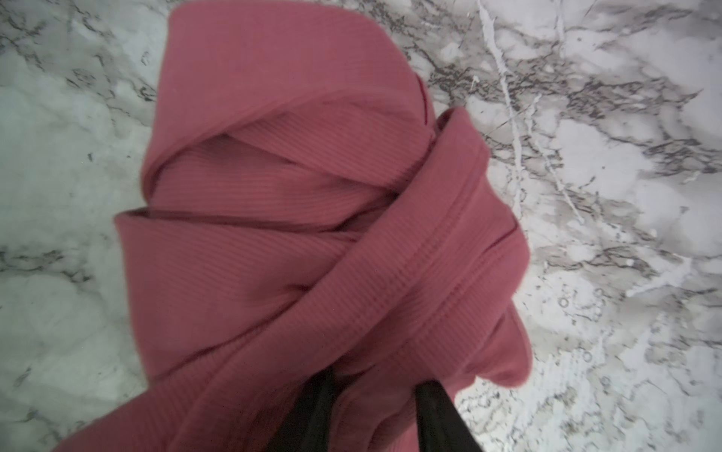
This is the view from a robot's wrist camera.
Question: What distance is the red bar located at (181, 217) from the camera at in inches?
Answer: Not in view.

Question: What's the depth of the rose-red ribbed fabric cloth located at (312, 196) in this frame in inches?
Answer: 3.1

